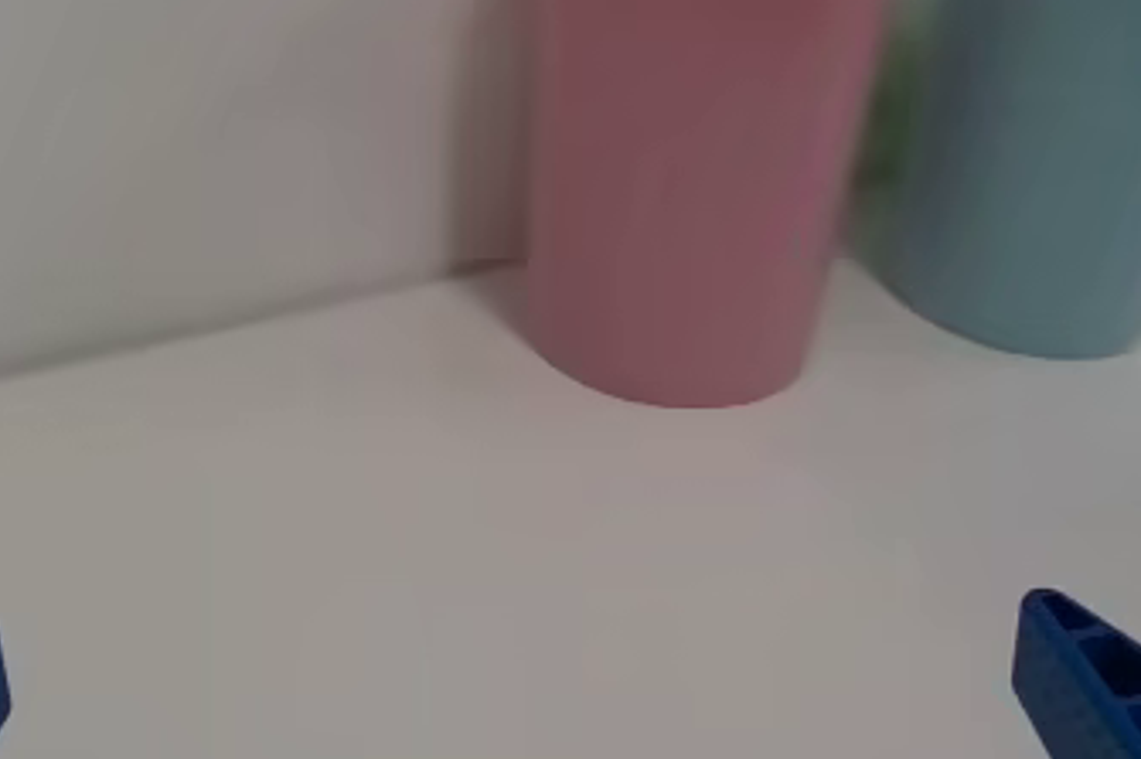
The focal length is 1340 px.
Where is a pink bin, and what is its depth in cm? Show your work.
Location: (699, 90)
Endpoints: (538, 123), (854, 144)
Apparent size = sqrt((854 - 538)**2 + (144 - 123)**2) = 317 px
Actual size ~ 14.2 cm
Distance from the camera = focal length * actual size / apparent size = 1340 * 14.2 / 317 = 60.0 cm
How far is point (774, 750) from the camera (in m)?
0.433
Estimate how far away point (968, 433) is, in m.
0.622
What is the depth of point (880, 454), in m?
0.603
